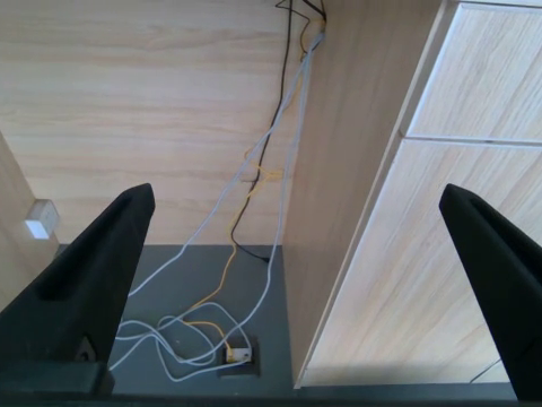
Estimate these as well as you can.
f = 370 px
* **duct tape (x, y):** not visible
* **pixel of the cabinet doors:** x=499, y=170
